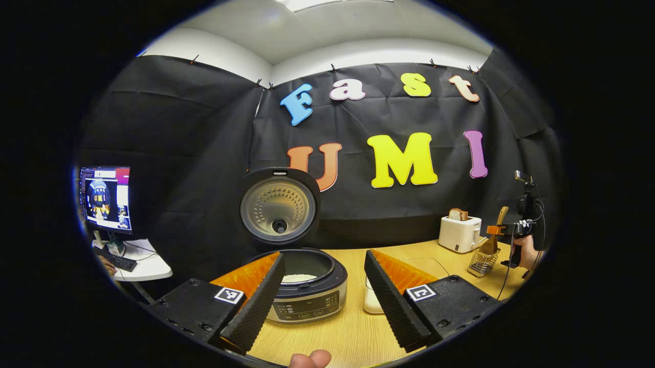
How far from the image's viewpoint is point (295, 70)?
1.261 m

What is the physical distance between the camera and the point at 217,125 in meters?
0.760

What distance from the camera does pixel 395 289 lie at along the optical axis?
7.2 cm

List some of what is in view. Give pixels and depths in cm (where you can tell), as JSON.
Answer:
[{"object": "cooker", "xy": [306, 286], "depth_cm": 22.6}, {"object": "clear rice container", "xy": [371, 301]}, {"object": "toaster", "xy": [459, 233], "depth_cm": 46.3}, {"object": "holder", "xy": [482, 261]}]

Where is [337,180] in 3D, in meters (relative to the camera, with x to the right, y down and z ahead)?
(0.060, -0.034, 0.826)

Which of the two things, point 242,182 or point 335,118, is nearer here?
point 242,182

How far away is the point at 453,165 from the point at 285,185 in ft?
2.493

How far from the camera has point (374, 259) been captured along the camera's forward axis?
12.0 cm

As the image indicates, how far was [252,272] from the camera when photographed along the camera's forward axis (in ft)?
0.319

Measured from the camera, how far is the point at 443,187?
63.3 centimetres

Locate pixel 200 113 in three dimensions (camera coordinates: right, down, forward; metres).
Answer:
(-0.726, -0.479, 0.640)

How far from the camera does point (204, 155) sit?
71.2 centimetres

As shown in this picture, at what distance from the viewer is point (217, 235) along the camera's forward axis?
73.5cm

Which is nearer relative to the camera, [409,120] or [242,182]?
[242,182]

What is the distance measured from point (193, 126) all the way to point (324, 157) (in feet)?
2.615

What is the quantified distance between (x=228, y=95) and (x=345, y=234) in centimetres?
122.2

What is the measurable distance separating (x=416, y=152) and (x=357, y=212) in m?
0.442

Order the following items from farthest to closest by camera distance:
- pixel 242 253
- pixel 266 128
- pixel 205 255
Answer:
pixel 266 128, pixel 242 253, pixel 205 255
